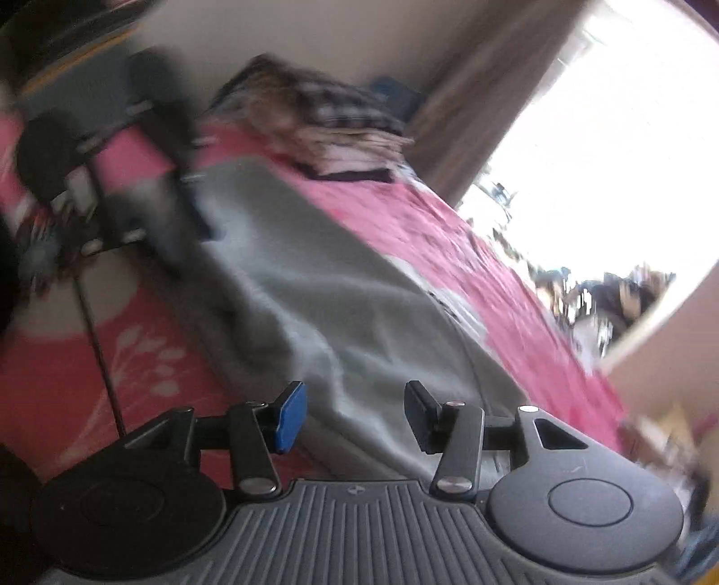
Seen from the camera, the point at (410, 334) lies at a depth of 31 centimetres.
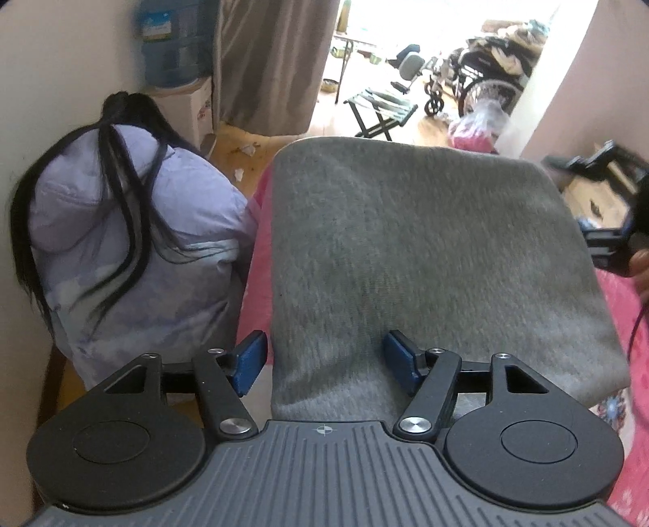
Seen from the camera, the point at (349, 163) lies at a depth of 15 centimetres.
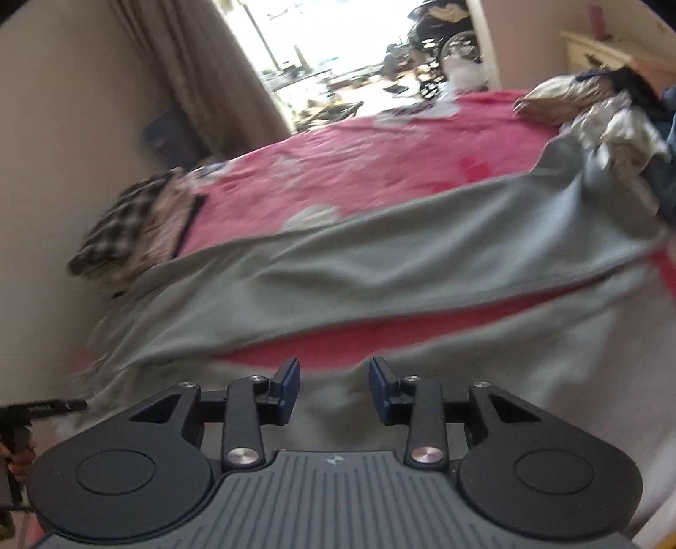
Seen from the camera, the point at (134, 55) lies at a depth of 117 centimetres.
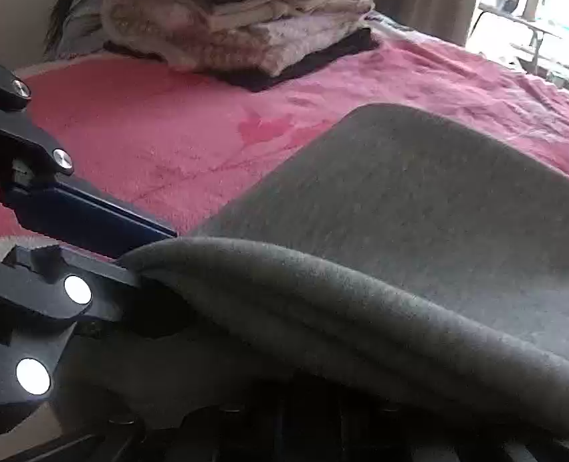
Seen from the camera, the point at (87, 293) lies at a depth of 10 centimetres.
